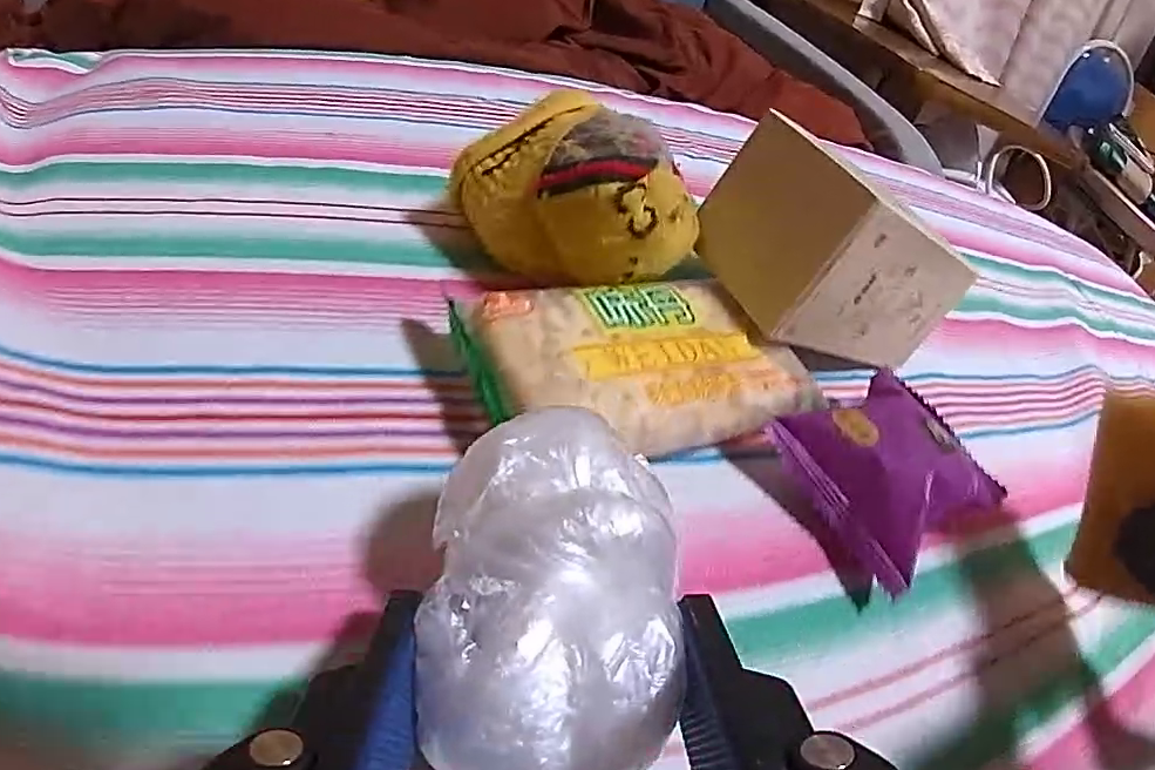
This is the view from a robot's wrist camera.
Suppose someone rolled the noodle packet @ (627, 363) directly at the purple sachet @ (888, 475). Would it head toward the right or left of the photo?
[1] left
[2] right
2
If a bug swapped left and right in a detector, which object would it wrongly call the right one, the purple sachet @ (888, 475) or the noodle packet @ (627, 363)?
[1] the purple sachet
[2] the noodle packet
2
If pixels are streamed from the bottom row upward, does the purple sachet @ (888, 475) arrive after the yellow pouch @ (577, 200)?
[1] yes
[2] no
2
If a hook dragged the cream box @ (835, 259) horizontally until it reached the nearer side edge of the picture, would it move right or left?
[1] left
[2] right
2
